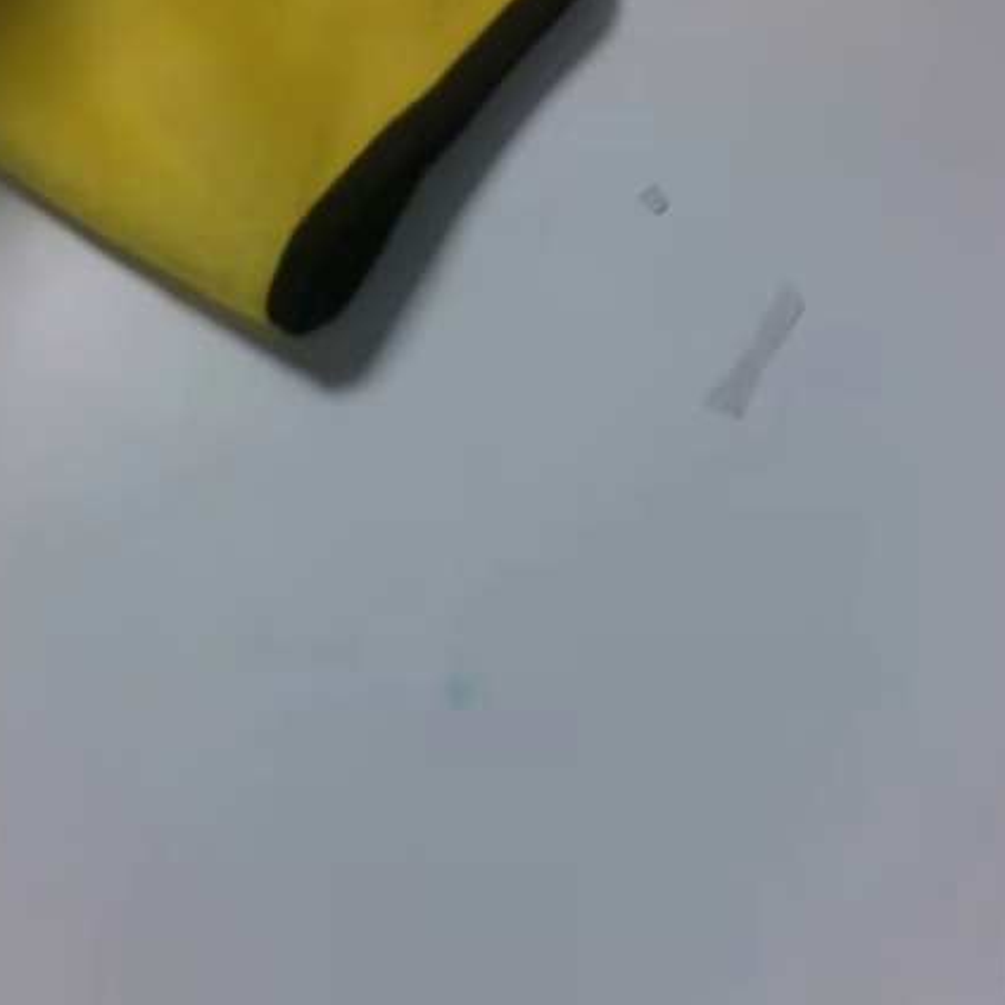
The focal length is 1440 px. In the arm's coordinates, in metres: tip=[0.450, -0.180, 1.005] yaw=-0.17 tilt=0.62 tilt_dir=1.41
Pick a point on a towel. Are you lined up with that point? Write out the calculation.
Towel: pixel (141, 91)
Going straight down, the gripper lands at: (413, 858)
Gap right in the image ≈ -0.073 m
Gap up in the image ≈ 0.203 m
Image right, in the arm's axes = (cos(yaw), sin(yaw)) = (cos(-0.17), sin(-0.17)) = (0.986, -0.169)
Image up, in the arm's axes = (-sin(yaw), cos(yaw)) = (0.169, 0.986)
Move = gap right * image right + gap up * image up = -0.073 * (0.986, -0.169) + 0.203 * (0.169, 0.986) = (-0.038, 0.212) m
New position = tip + move = (0.450, -0.180) + (-0.038, 0.212) = (0.412, 0.032) m
Distance to move = sqrt((-0.038)^2 + 0.212^2) = 0.215 m
Lined up (within 0.02 m)? 0.215 >= 0.02, so no
